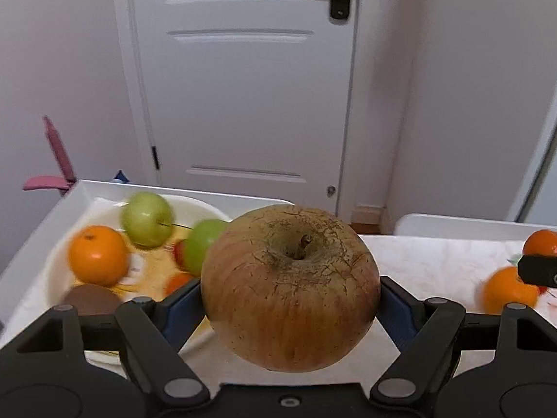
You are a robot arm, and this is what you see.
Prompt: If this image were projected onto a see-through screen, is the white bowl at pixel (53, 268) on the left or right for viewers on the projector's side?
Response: left

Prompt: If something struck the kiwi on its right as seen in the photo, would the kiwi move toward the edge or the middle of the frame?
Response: the edge

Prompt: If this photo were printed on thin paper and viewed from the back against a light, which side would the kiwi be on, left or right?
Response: right

